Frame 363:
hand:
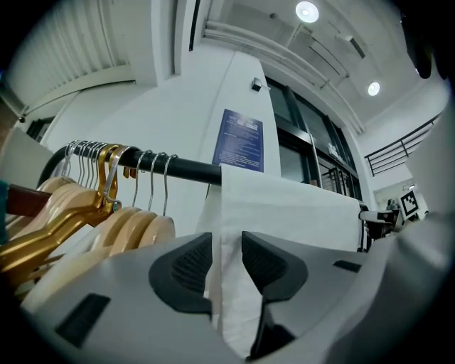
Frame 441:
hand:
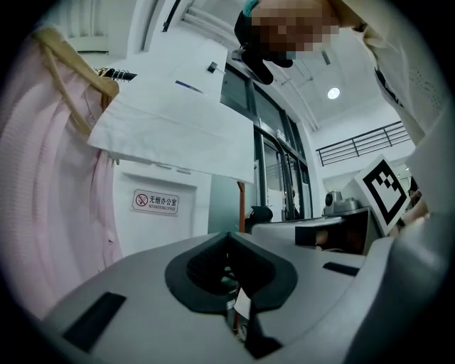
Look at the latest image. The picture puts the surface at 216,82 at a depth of 970 mm.
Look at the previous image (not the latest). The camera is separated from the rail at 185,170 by 123 mm.
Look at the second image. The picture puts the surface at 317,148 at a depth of 4016 mm.
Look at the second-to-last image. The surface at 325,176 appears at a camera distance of 1434 mm.
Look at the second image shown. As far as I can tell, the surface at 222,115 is 315 mm from the camera.
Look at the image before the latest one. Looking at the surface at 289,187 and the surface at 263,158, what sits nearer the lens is the surface at 289,187.
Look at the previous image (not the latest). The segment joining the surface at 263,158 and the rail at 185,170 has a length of 595 mm.
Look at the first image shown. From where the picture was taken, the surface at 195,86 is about 731 mm away.
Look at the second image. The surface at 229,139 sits 309 mm from the camera.
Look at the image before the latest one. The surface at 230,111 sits 701 mm from the camera.
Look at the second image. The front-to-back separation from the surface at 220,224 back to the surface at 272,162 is 846 mm.
